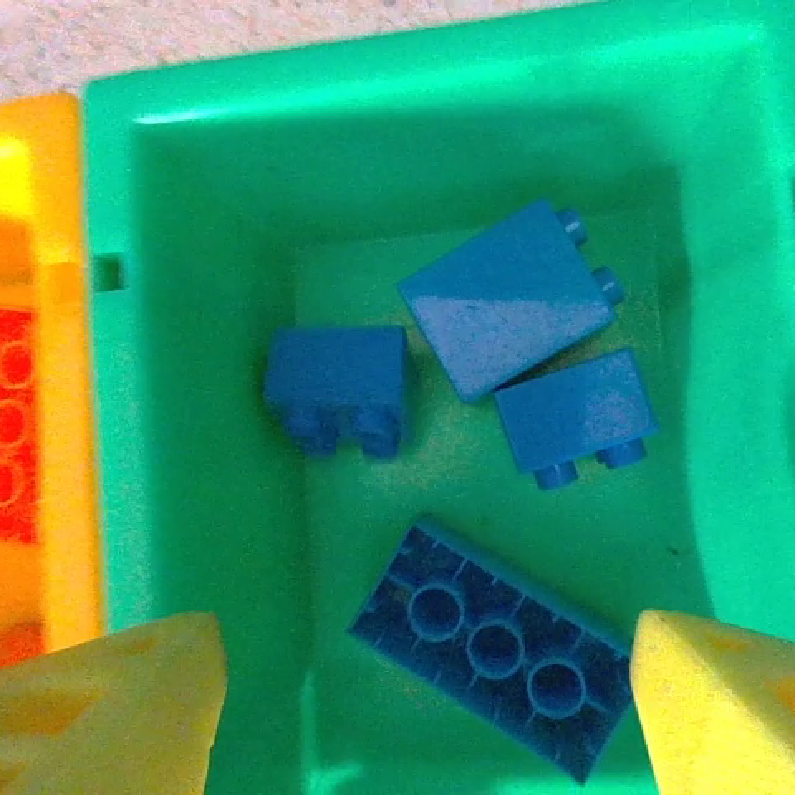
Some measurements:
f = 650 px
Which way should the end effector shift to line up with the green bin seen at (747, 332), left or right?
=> Right, judging by the image.
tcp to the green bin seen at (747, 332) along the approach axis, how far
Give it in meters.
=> About 0.034 meters.
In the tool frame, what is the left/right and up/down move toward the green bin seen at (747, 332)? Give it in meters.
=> Move the gripper 0.054 meters right and 0.035 meters up.
